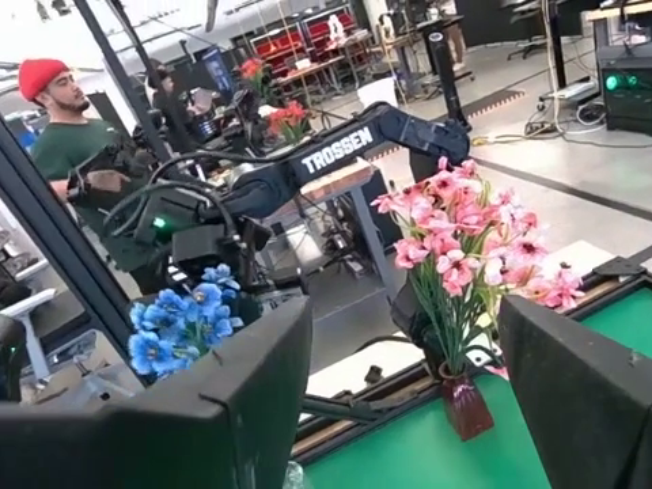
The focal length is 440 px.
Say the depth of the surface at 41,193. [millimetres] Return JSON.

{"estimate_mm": 472}

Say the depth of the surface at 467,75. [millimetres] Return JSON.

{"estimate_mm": 5695}

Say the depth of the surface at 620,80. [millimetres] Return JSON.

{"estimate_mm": 2941}

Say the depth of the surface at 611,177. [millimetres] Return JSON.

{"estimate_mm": 2600}

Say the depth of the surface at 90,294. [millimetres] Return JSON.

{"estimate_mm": 515}

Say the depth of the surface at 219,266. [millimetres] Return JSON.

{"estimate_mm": 459}

